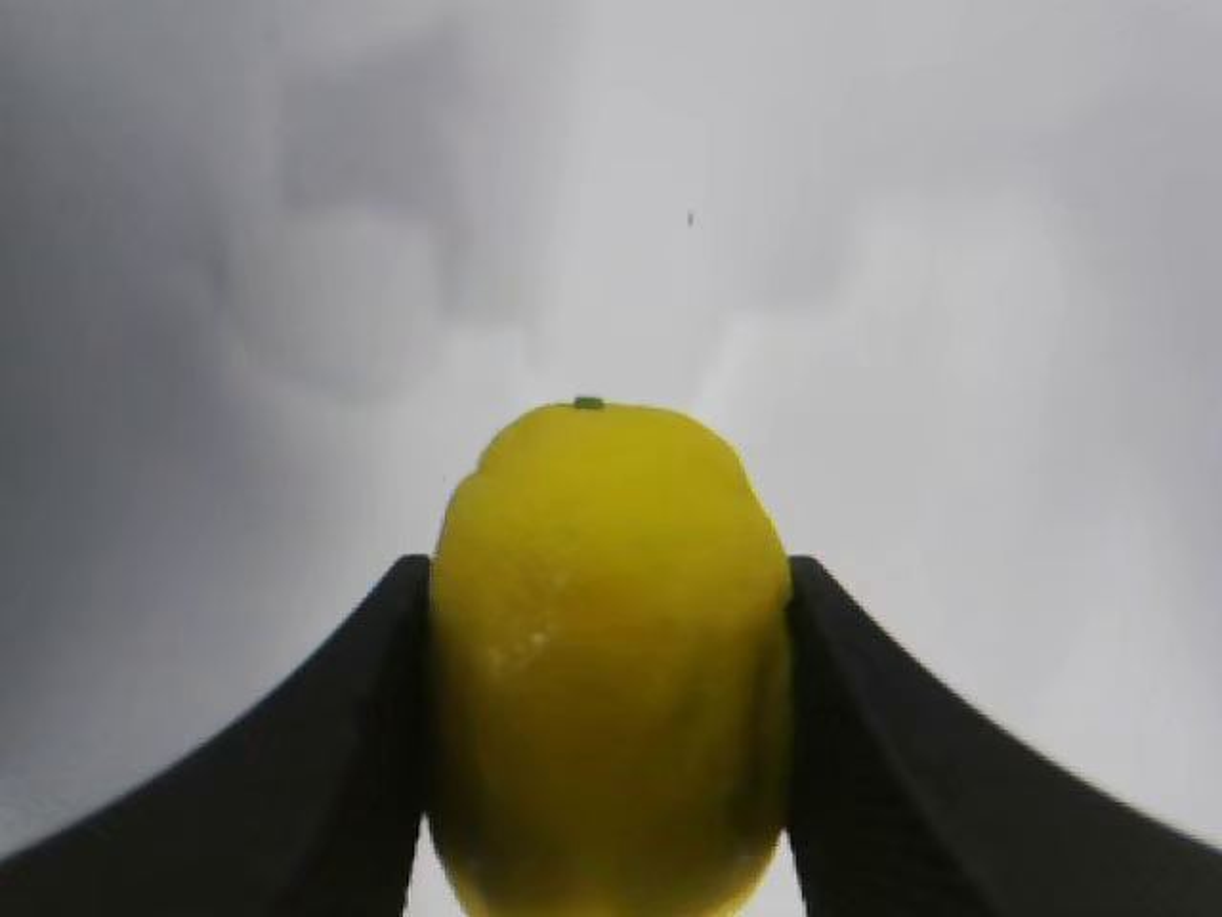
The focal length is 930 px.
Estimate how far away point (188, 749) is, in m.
0.195
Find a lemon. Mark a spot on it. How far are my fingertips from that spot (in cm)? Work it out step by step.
Where the fingertips would meet: pixel (606, 621), depth ≈ 12.1 cm
Lemon: pixel (613, 725), depth ≈ 9.4 cm
Forward = object depth - fingertip depth = 9.4 - 12.1 = -2.7 cm
Right of the fingertips ≈ 0.1 cm
Down from the fingertips ≈ 0.5 cm
Straight-line distance = sqrt(forward^2 + right^2 + down^2) = sqrt((-2.7)^2 + 0.1^2 + 0.5^2) = 2.7 cm
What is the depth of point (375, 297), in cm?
19.6
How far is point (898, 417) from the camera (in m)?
0.206
